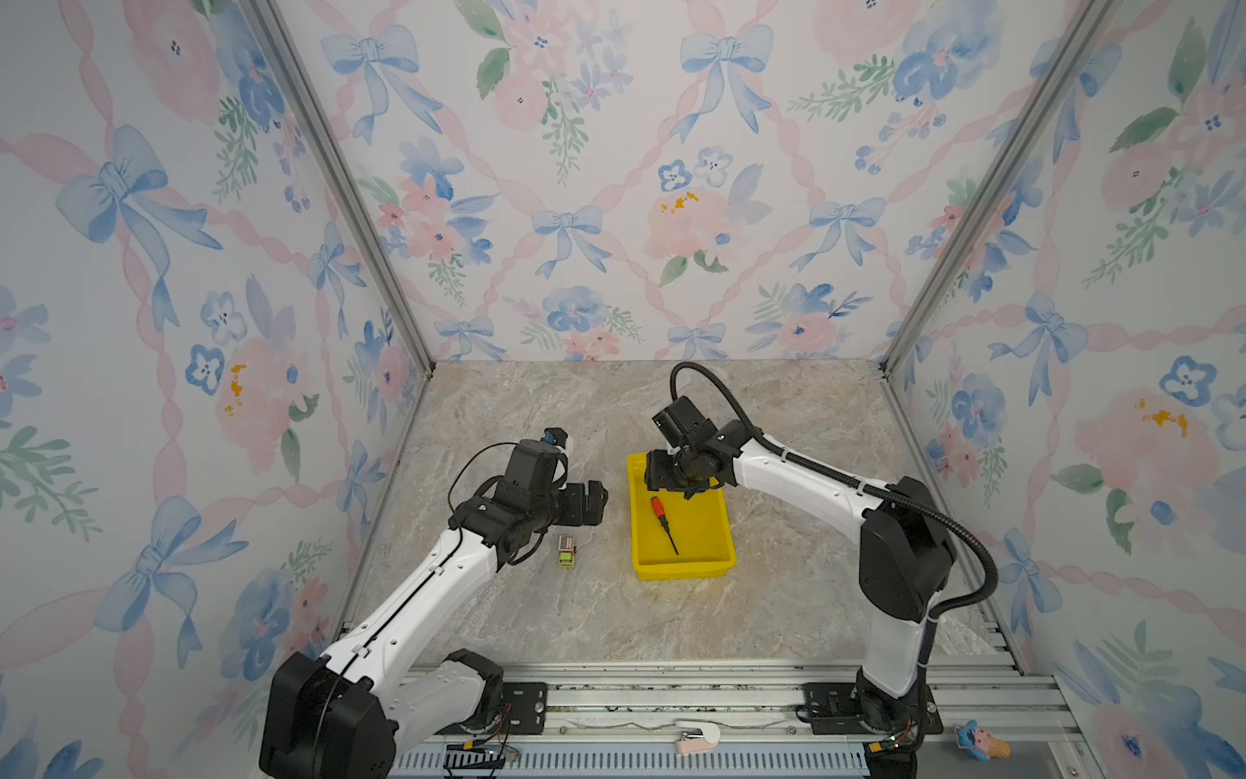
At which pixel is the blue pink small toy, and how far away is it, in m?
(969, 736), 0.707 m
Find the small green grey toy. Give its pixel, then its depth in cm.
(567, 546), 88.9 cm
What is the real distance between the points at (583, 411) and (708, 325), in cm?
36.8
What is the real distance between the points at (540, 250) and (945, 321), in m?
0.889
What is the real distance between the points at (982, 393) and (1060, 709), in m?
0.542
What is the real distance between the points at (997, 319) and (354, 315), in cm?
122.3
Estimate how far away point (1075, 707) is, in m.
0.756
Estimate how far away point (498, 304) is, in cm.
112.3
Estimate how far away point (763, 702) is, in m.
0.771
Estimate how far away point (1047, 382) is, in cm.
79.4
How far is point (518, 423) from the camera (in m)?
1.111
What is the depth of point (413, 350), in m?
1.189
